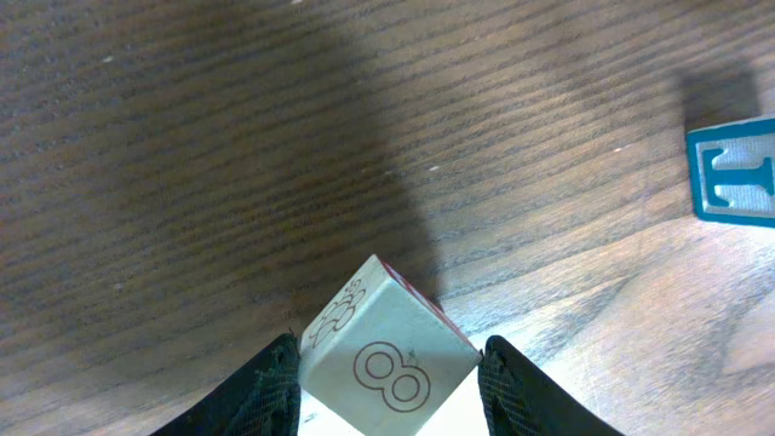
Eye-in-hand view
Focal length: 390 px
The end effector points straight at the blue-framed block after shifting 102mm right and 35mm up.
The blue-framed block lies ahead of the gripper tips, along the gripper axis, by 38mm.
